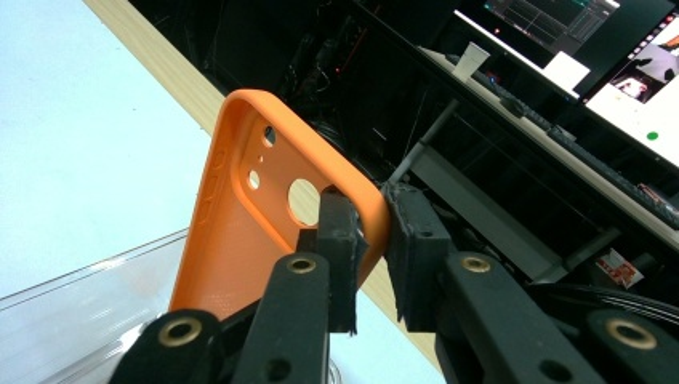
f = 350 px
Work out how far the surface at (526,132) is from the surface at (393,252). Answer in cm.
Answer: approx 90.5 centimeters
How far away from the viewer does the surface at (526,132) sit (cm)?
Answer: About 85.4 centimeters.
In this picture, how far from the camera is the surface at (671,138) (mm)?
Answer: I'd estimate 1093 millimeters.
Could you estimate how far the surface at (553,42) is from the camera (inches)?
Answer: 47.7 inches from the camera.
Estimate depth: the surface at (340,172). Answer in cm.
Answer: Maybe 8.8 centimeters.
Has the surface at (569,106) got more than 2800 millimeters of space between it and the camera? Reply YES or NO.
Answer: NO
